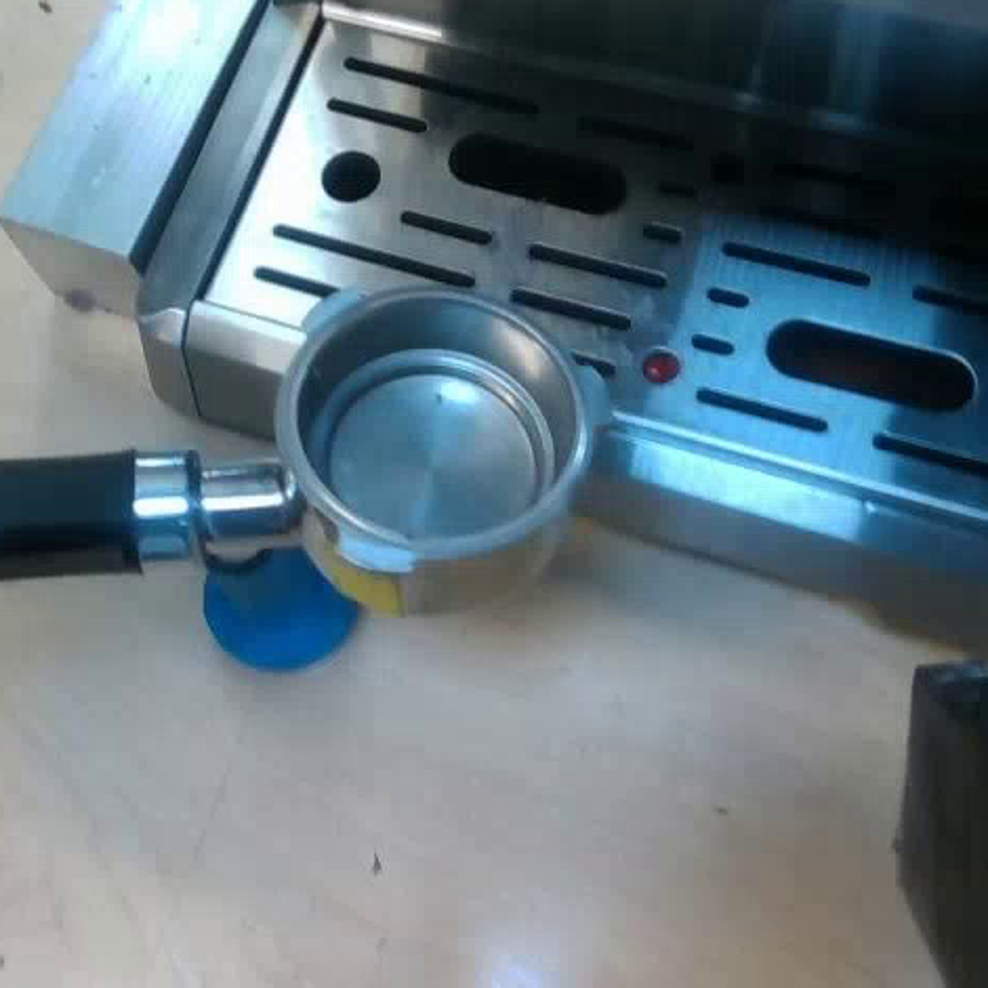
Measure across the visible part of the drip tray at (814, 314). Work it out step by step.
Physical size ~ 12.8 cm
Edges: (616, 523), (738, 114)
Apparent size = sqrt((738 - 616)**2 + (523 - 114)**2) = 427 px
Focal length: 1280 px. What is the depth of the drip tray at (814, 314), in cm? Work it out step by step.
Depth = focal length * physical size / apparent size = 1280 * 12.8 / 427 = 38.4 cm
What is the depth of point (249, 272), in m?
0.393
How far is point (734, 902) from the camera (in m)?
0.367
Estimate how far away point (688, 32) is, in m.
0.375
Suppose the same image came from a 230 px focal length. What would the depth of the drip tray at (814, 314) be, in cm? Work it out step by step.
Depth = focal length * physical size / apparent size = 230 * 12.8 / 427 = 6.9 cm
